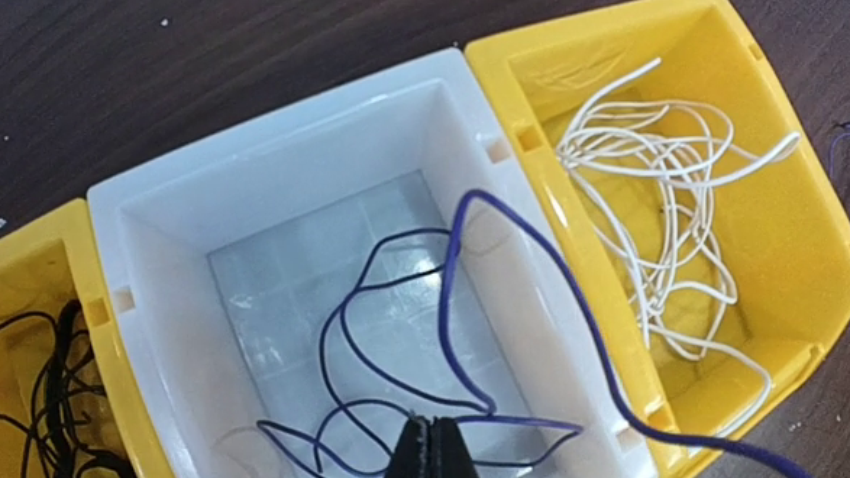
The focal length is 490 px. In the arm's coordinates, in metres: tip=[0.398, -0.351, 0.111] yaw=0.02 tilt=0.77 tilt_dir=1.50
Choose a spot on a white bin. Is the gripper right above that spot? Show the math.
White bin: pixel (387, 164)
Going straight down, the gripper lands at: (409, 397)
Offset right in the image ≈ -0.011 m
Offset up in the image ≈ 0.088 m
Image right, in the arm's axes = (cos(yaw), sin(yaw)) = (cos(0.02), sin(0.02)) = (1.000, 0.020)
Image up, in the arm's axes = (-sin(yaw), cos(yaw)) = (-0.020, 1.000)
Move = offset right × image right + offset up × image up = -0.011 × (1.000, 0.020) + 0.088 × (-0.020, 1.000) = (-0.013, 0.088) m
Goal = tip + move = (0.398, -0.351) + (-0.013, 0.088) = (0.385, -0.263) m
Length of the move = √((-0.013)² + 0.088²) = 0.089 m
Lined up (within 0.02 m)? 0.089 ≥ 0.02, so no
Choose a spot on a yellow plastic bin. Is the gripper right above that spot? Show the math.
Yellow plastic bin: pixel (788, 244)
Going straight down, the gripper lands at: (409, 397)
Offset right in the image ≈ 0.155 m
Offset up in the image ≈ 0.052 m
Image right, in the arm's axes = (cos(yaw), sin(yaw)) = (cos(0.02), sin(0.02)) = (1.000, 0.020)
Image up, in the arm's axes = (-sin(yaw), cos(yaw)) = (-0.020, 1.000)
Move = offset right × image right + offset up × image up = 0.155 × (1.000, 0.020) + 0.052 × (-0.020, 1.000) = (0.154, 0.055) m
Goal = tip + move = (0.398, -0.351) + (0.154, 0.055) = (0.552, -0.296) m
Length of the move = √(0.154² + 0.055²) = 0.164 m
Lined up (within 0.02 m)? 0.164 ≥ 0.02, so no
